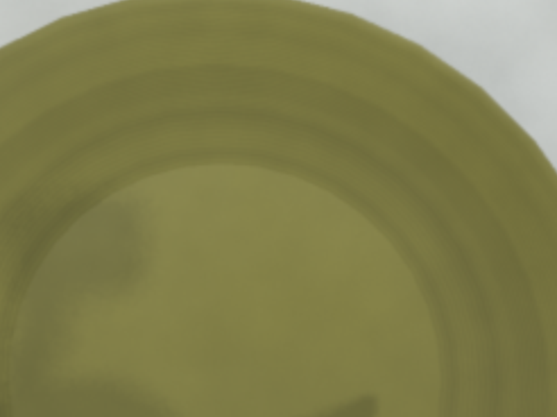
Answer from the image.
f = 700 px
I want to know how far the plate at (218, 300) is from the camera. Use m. 0.225 m
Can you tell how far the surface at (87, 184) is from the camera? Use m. 0.220 m
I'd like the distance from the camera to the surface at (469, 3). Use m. 0.209 m
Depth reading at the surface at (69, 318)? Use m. 0.229 m
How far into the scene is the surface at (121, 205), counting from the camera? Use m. 0.223 m
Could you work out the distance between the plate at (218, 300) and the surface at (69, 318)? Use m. 0.047 m
